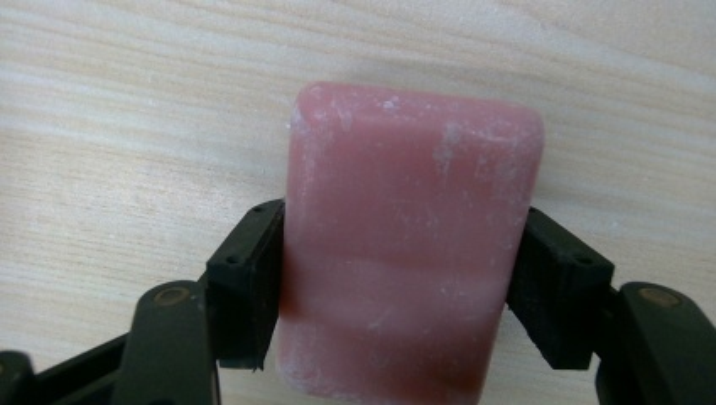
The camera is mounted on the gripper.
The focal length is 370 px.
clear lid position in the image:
No clear lid visible.
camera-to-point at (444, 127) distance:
2.5 inches.
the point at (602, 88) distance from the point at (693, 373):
2.8 inches.
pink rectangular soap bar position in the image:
(406, 253)
